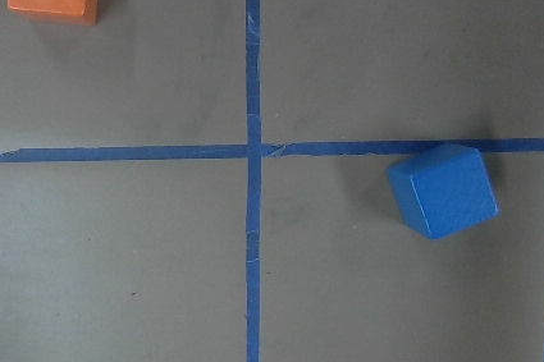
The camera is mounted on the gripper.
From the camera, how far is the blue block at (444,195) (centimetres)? 39.5 centimetres
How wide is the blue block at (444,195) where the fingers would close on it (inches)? 2.4 inches
